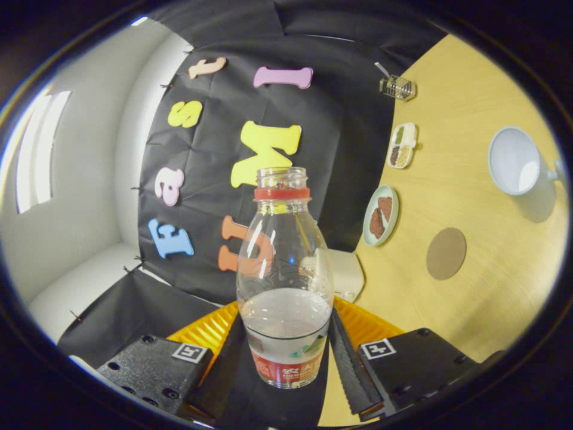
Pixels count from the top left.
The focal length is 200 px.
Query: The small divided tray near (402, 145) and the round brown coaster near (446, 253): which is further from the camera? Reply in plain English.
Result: The small divided tray lies farther out.
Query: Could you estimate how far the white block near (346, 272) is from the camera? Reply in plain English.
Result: That's 56.9cm.
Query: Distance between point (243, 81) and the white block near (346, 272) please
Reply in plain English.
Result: The distance is about 109.5cm.
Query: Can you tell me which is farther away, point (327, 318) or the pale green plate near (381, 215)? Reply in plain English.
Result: The pale green plate near (381, 215).
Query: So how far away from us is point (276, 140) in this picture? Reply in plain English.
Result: I'd say 79.8cm.
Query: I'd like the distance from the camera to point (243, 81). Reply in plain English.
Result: About 76.6cm.
